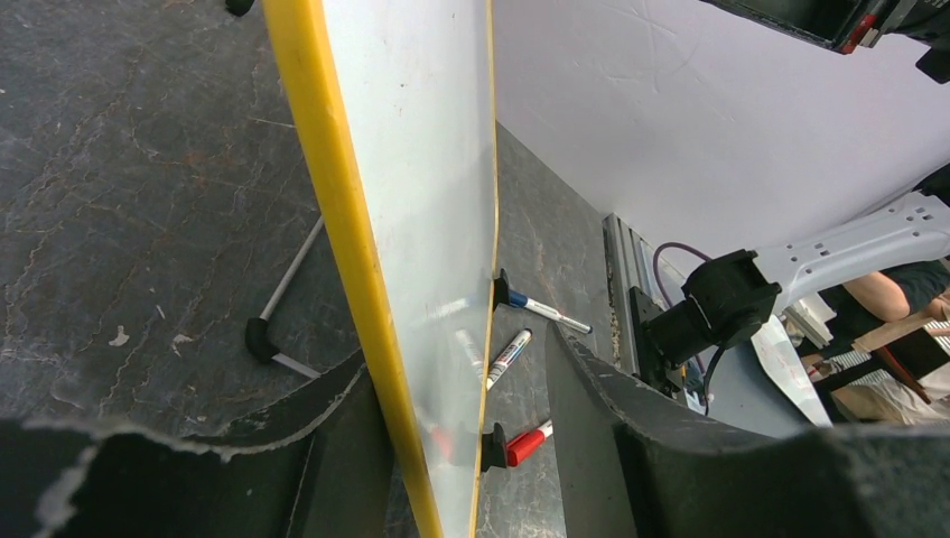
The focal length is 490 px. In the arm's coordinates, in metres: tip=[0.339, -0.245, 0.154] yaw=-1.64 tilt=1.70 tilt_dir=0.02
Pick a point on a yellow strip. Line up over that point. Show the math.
Yellow strip: pixel (337, 173)
Where the gripper would land: (295, 499)
Gap right in the picture ≈ -0.060 m (measured parallel to the ground, though from here the point appears right of the landing spot)
Gap up in the picture ≈ -0.034 m (measured parallel to the ground, though from here the point appears above the landing spot)
Picture right, in the arm's axes = (cos(yaw), sin(yaw)) = (cos(-1.64), sin(-1.64)) = (-0.069, -0.998)
Picture up, in the arm's axes = (-sin(yaw), cos(yaw)) = (0.998, -0.069)
Move = gap right × picture right + gap up × picture up = -0.060 × (-0.069, -0.998) + (-0.034) × (0.998, -0.069) = (-0.030, 0.062) m
Goal = tip + move = (0.339, -0.245) + (-0.030, 0.062) = (0.309, -0.183) m
Distance to move = √((-0.030)² + 0.062²) = 0.069 m
Lined up before moving (within 0.02 m)? 0.069 ≥ 0.02, so no
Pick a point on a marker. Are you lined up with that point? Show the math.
Marker: pixel (522, 336)
Where the gripper would land: (295, 499)
Gap right in the picture ≈ 0.151 m
Gap up in the picture ≈ 0.176 m
Picture right, in the arm's axes = (cos(yaw), sin(yaw)) = (cos(-1.64), sin(-1.64)) = (-0.069, -0.998)
Picture up, in the arm's axes = (-sin(yaw), cos(yaw)) = (0.998, -0.069)
Move = gap right × picture right + gap up × picture up = 0.151 × (-0.069, -0.998) + 0.176 × (0.998, -0.069) = (0.165, -0.163) m
Goal = tip + move = (0.339, -0.245) + (0.165, -0.163) = (0.504, -0.408) m
Distance to move = √(0.165² + (-0.163)²) = 0.232 m
Lined up (within 0.02 m)? 0.232 ≥ 0.02, so no
